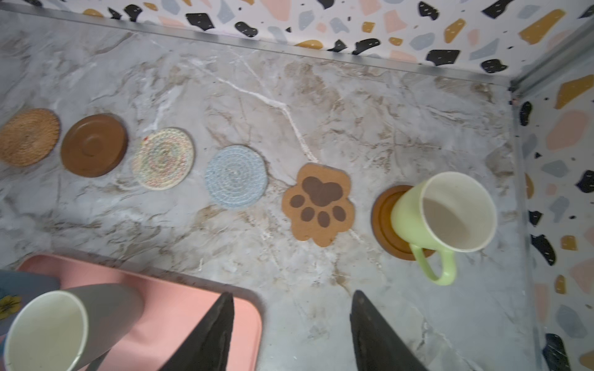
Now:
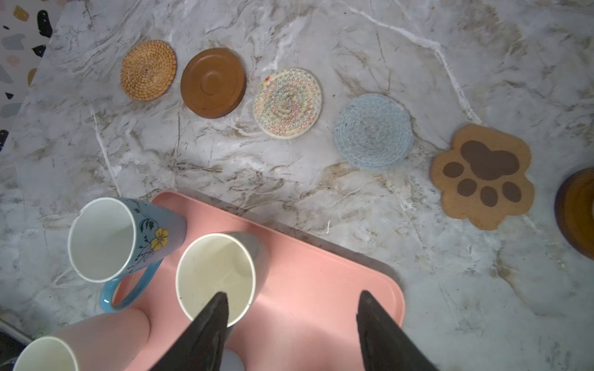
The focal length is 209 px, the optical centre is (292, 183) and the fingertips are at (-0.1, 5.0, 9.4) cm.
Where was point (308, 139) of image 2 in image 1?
[183, 188]
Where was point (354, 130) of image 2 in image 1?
[220, 176]
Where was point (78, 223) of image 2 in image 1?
out of view
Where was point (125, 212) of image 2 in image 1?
out of view
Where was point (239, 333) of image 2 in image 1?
out of view
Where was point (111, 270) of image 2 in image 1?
out of view
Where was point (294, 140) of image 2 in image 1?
[171, 190]
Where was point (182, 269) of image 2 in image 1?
[14, 335]
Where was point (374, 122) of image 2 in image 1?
[236, 169]
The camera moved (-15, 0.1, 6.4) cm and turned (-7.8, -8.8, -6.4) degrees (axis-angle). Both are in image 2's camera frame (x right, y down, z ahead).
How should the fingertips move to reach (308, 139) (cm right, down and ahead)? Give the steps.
In image 1: (183, 188)
Lens distortion: small
Corrected for the turn = (183, 188) rotated by (7.8, 8.8, 6.4) degrees = (222, 150)
Parallax in x = 222 - 308 = -86 px
Pixels from centre = 222 - 292 = -70 px
Depth = (focal length × move right - pixels from centre × move ahead) / parallax = (209 × (-15) - (-70) × 6.4) / (-86) = (-3135 - (-448)) / (-86) = -2687 / (-86) = 31.2 cm
Right of the camera ≈ 2.3 cm
Down from the camera ≈ -6.2 cm
From the fingertips = (right, down, depth) - fingertips = (2.3, -6.2, 31.2) - (-0.1, 5.0, 9.4) = (2.4, -11.2, 21.8) cm
Is that point where the fingertips would close? no
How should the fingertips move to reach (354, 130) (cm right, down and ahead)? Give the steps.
In image 1: (220, 176)
Lens distortion: small
Corrected for the turn = (220, 176) rotated by (7.8, 8.8, 6.4) degrees = (256, 142)
Parallax in x = 256 - 354 = -98 px
Pixels from centre = 256 - 292 = -36 px
Depth = (focal length × move right - pixels from centre × move ahead) / parallax = (209 × (-15) - (-36) × 6.4) / (-98) = (-3135 - (-230.4)) / (-98) = -2904.6 / (-98) = 29.6 cm
Right of the camera ≈ 8.8 cm
Down from the camera ≈ -7.1 cm
From the fingertips = (right, down, depth) - fingertips = (8.8, -7.1, 29.6) - (-0.1, 5.0, 9.4) = (8.9, -12.1, 20.2) cm
Is that point where the fingertips would close? no
